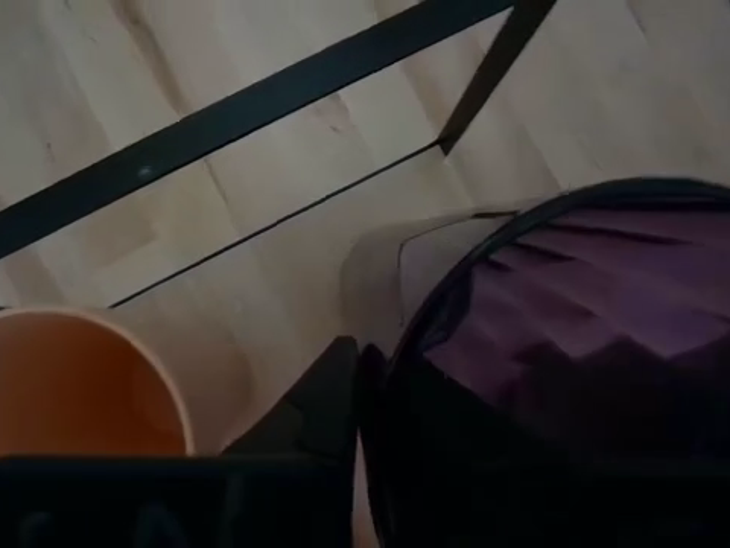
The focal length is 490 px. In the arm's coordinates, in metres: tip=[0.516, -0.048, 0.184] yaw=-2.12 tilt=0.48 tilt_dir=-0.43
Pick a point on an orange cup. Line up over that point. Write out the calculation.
Orange cup: pixel (40, 385)
Where the gripper would land: (367, 351)
Offset right in the image ~ -0.111 m
Offset up in the image ~ -0.009 m
Image right, in the arm's axes = (cos(yaw), sin(yaw)) = (cos(-2.12), sin(-2.12)) = (-0.522, -0.853)
Image up, in the arm's axes = (-sin(yaw), cos(yaw)) = (0.853, -0.522)
Move = offset right * image right + offset up * image up = -0.111 * (-0.522, -0.853) + (-0.009) * (0.853, -0.522) = (0.050, 0.099) m
Goal = tip + move = (0.516, -0.048) + (0.050, 0.099) = (0.566, 0.051) m
Distance to move = sqrt(0.050**2 + 0.099**2) = 0.111 m
Lined up before moving (within 0.02 m)? 0.111 >= 0.02, so no
